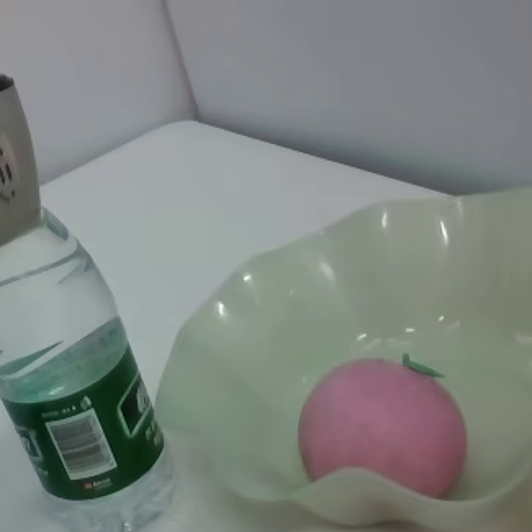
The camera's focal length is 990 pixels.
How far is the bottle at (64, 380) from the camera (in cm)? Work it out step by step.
True span ≈ 5.8 cm
Endpoints: (5, 409), (131, 349)
Span in the image = sqrt((131 - 5)^2 + (409 - 349)^2) = 140 px
Distance from the camera = focal length * true span / span in the image = 990 * 5.8 / 140 = 41.0 cm
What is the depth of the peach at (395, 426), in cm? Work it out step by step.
True span ≈ 6.2 cm
Endpoints: (302, 413), (467, 436)
Span in the image = sqrt((467 - 302)^2 + (436 - 413)^2) = 167 px
Distance from the camera = focal length * true span / span in the image = 990 * 6.2 / 167 = 36.8 cm
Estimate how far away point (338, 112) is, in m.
0.69
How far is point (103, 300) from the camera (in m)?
0.40
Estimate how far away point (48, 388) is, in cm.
39.3
